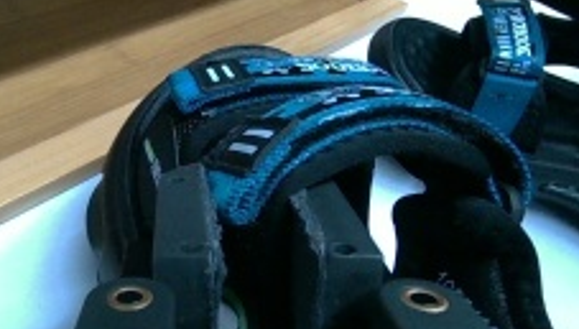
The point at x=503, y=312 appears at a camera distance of 10.1 centimetres.
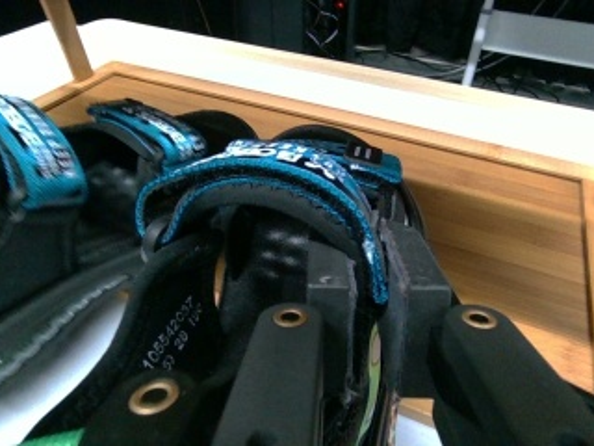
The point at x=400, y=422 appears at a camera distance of 16.9 centimetres.
